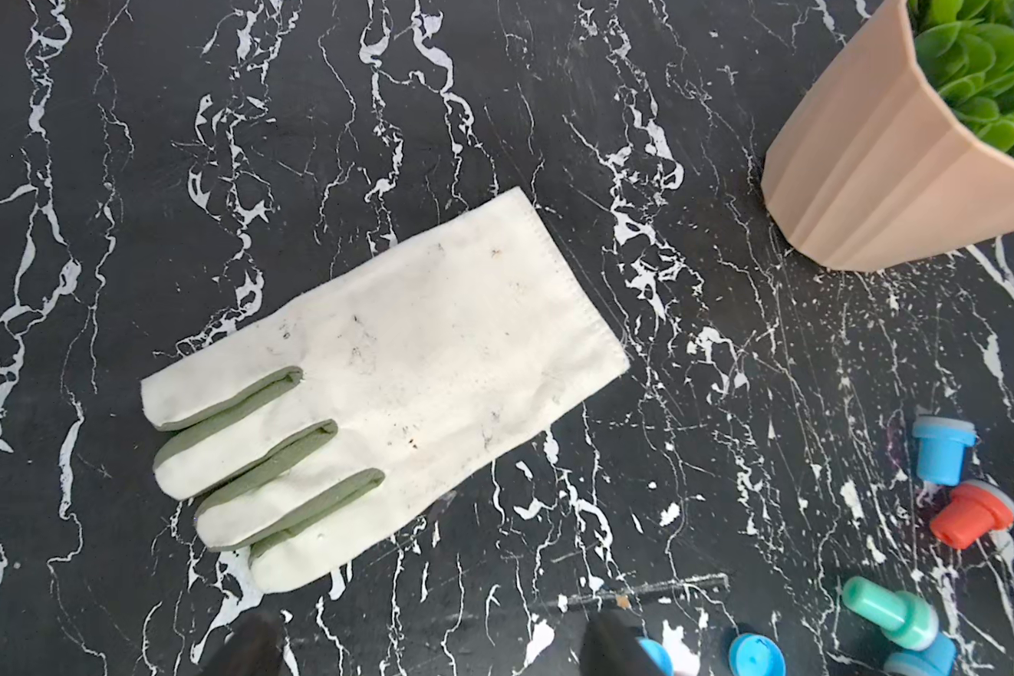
**Question:** Knock the white gardening glove into the blue cap at (755, 660): which way does the blue cap at (755, 660) go on camera, right or left?
(A) right
(B) left
**Answer:** A

**Question:** Making a two-panel strip of the white gardening glove and the potted plant arranged as they are in the photo, which panel goes on the right, the white gardening glove or the potted plant?
(A) the white gardening glove
(B) the potted plant
**Answer:** B

**Question:** Suppose the blue cap at (755, 660) is dragged straight away from the potted plant. Which way does it move in the camera's view, left or right?
(A) right
(B) left
**Answer:** B

